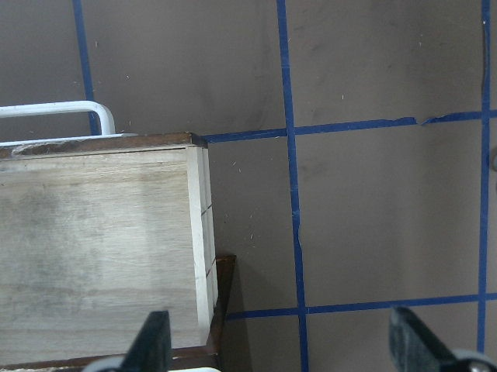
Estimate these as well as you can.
planar gripper move to the handle: left: 15.8 cm and up: 11.0 cm
approach-axis distance from the jaw tips to the handle: 15.0 cm
